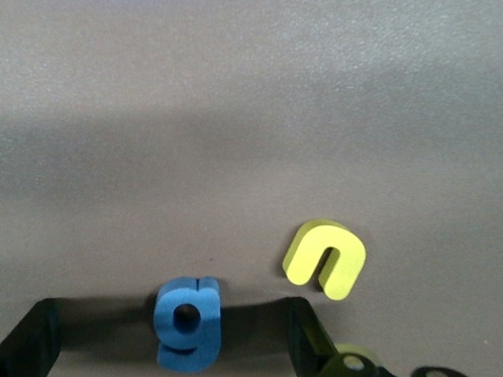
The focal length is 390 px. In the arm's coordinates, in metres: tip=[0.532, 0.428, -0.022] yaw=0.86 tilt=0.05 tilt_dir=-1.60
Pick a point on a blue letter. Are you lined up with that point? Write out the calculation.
Blue letter: at (187, 323)
Spot straight below the gripper: (173, 304)
Offset right in the picture ≈ 0.007 m
Offset up in the picture ≈ 0.006 m (measured parallel to the ground, though from here the point appears below the landing spot)
Picture right, in the arm's axes = (cos(yaw), sin(yaw)) = (cos(0.86), sin(0.86)) = (0.652, 0.758)
Picture up, in the arm's axes = (-sin(yaw), cos(yaw)) = (-0.758, 0.652)
Move = offset right * picture right + offset up * picture up = 0.007 * (0.652, 0.758) + 0.006 * (-0.758, 0.652) = (0.000, 0.009) m
Goal = tip + move = (0.532, 0.428) + (0.000, 0.009) = (0.532, 0.437) m
Distance to move = sqrt(0.000^2 + 0.009^2) = 0.009 m
Lined up (within 0.02 m)? 0.009 < 0.02, so yes
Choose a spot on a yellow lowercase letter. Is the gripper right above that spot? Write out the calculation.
Yellow lowercase letter: at (344, 268)
Spot straight below the gripper: (173, 304)
Offset right in the picture ≈ 0.061 m
Offset up in the picture ≈ 0.027 m
Picture right, in the arm's axes = (cos(yaw), sin(yaw)) = (cos(0.86), sin(0.86)) = (0.652, 0.758)
Picture up, in the arm's axes = (-sin(yaw), cos(yaw)) = (-0.758, 0.652)
Move = offset right * picture right + offset up * picture up = 0.061 * (0.652, 0.758) + 0.027 * (-0.758, 0.652) = (0.019, 0.064) m
Goal = tip + move = (0.532, 0.428) + (0.019, 0.064) = (0.551, 0.492) m
Distance to move = sqrt(0.019^2 + 0.064^2) = 0.067 m
Lined up (within 0.02 m)? 0.067 >= 0.02, so no
